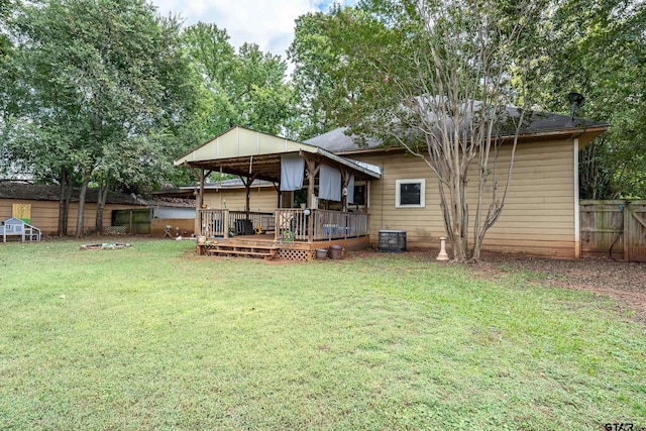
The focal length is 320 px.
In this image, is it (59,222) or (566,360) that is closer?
(566,360)

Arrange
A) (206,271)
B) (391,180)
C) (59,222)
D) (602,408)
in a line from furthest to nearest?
(59,222) → (391,180) → (206,271) → (602,408)

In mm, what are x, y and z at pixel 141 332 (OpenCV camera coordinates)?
(-1735, 1122, 3041)

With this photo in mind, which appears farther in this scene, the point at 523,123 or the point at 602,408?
the point at 523,123

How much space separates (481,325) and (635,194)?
57.0 feet

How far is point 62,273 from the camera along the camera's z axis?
5.92 metres

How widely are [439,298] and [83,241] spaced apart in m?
14.0

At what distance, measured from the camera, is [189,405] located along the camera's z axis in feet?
6.28

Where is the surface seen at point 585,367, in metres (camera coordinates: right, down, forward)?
(2.00, 1.16, 2.41)

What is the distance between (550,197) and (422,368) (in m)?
8.62

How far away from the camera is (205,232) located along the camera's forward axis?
30.0 feet

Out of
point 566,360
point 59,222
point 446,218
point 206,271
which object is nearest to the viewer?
point 566,360

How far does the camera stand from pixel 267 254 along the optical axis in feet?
26.7

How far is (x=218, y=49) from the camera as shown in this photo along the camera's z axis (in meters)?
25.2

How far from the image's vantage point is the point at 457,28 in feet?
24.9

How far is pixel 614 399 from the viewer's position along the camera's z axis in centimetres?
200

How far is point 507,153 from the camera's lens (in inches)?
370

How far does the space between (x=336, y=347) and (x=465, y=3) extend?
8.37 meters

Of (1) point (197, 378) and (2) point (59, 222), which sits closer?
(1) point (197, 378)

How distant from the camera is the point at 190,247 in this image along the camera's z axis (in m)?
10.8

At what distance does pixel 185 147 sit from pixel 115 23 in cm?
559

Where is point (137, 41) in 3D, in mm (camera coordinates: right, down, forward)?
(-8195, -7681, 14047)

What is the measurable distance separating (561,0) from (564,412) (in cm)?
887
